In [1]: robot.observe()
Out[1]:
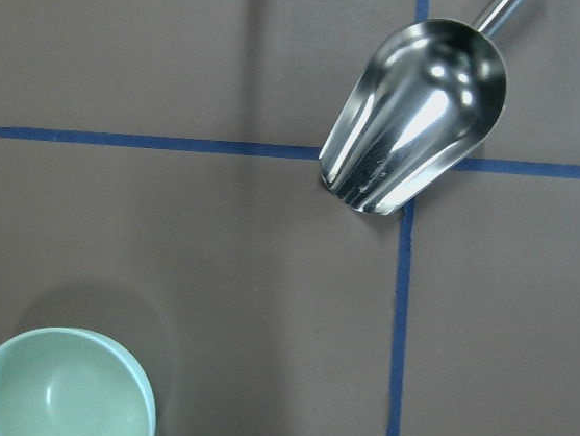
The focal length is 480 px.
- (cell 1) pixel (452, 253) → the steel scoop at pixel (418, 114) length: 11 cm
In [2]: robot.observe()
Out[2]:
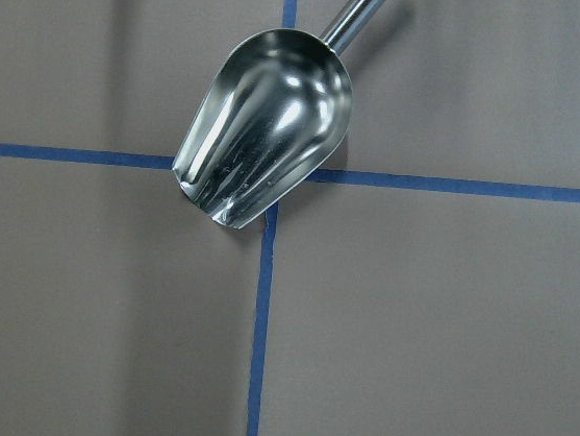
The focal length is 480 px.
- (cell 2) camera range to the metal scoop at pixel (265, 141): 35 cm
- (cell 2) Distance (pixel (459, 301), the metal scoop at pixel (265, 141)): 19 cm
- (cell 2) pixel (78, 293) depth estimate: 37 cm
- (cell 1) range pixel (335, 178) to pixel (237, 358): 16 cm
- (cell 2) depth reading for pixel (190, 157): 35 cm
